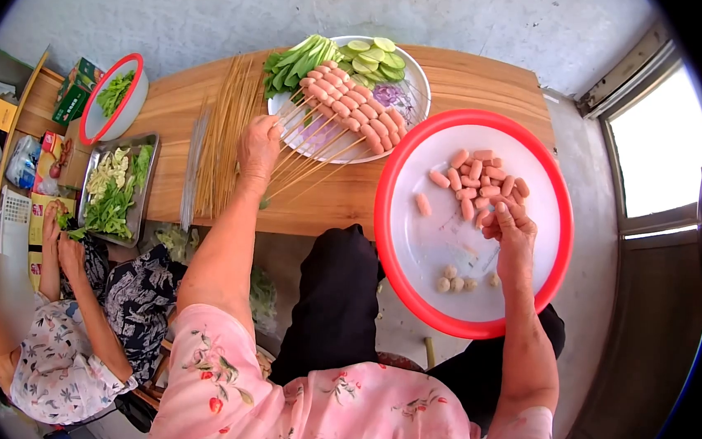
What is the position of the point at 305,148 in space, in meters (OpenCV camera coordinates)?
(-0.091, -0.143, 0.490)

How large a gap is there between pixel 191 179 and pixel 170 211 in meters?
0.107

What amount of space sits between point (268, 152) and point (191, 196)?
0.985ft

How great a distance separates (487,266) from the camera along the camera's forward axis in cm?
45.0

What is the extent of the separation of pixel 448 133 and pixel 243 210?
1.324 feet

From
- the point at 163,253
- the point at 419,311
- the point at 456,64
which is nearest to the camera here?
the point at 419,311

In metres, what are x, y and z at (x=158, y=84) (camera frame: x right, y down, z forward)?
(-0.651, -0.475, 0.591)

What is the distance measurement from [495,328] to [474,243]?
0.178m

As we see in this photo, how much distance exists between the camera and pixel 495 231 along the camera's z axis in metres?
0.353

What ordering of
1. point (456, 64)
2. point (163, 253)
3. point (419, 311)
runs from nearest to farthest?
1. point (419, 311)
2. point (163, 253)
3. point (456, 64)

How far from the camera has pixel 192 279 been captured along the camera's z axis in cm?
23.9

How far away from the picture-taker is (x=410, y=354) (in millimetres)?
717

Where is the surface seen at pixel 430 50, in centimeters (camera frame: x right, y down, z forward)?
(20.6, -42.1, 50.9)

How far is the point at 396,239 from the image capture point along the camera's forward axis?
1.451ft

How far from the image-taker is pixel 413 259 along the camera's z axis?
1.491 ft

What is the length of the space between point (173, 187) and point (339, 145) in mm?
445

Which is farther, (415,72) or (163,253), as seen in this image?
(415,72)

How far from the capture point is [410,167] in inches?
18.04

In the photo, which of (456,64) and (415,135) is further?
(456,64)

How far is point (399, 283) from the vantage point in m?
0.351

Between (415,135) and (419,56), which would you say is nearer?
(415,135)

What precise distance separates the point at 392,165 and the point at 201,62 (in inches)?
40.08

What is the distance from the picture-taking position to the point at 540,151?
351 millimetres
